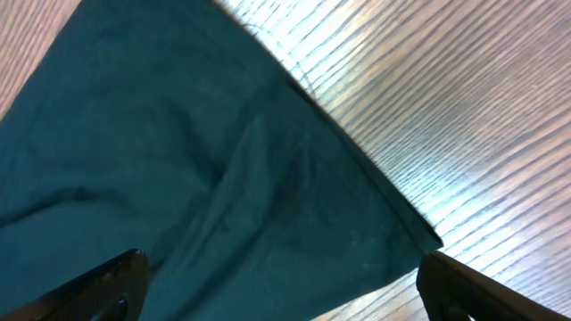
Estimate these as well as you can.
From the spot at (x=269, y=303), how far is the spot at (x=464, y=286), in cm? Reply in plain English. In the real scene, the spot at (x=269, y=303) and the spot at (x=464, y=286) are separated by 20.5 centimetres, point to point.
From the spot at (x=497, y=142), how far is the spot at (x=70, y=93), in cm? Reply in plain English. In the real scene, the spot at (x=497, y=142) and the spot at (x=70, y=93) are separated by 31.6 centimetres, point to point.
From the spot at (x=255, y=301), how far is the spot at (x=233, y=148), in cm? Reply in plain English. In the real scene, the spot at (x=255, y=301) and the spot at (x=233, y=148) are separated by 13.5 centimetres, point to point.
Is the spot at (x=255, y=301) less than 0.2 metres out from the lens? No.
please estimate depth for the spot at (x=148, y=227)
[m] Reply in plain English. Seen from the camera, the spot at (x=148, y=227) lies at a depth of 0.247 metres.
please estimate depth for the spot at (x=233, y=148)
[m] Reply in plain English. The distance from the camera to the spot at (x=233, y=148) is 0.218 metres.
